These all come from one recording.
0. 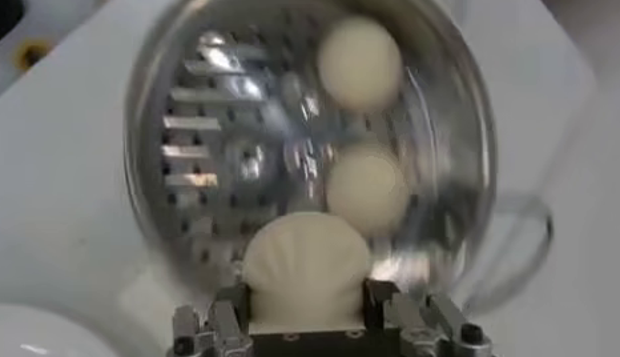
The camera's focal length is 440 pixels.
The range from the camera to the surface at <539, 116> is 73 centimeters.
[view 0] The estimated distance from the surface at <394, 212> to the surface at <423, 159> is 6 centimeters.
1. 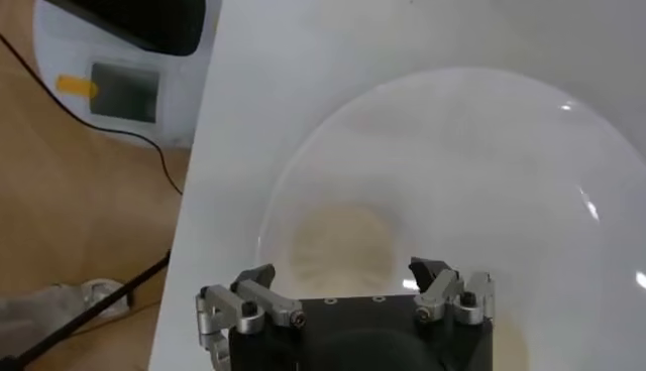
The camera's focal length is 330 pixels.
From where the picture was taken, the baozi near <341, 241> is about 27 centimeters away.
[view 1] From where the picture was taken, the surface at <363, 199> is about 27 centimeters away.
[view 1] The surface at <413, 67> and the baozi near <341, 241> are 16 centimeters apart.
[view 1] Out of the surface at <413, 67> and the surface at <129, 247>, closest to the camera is the surface at <413, 67>.
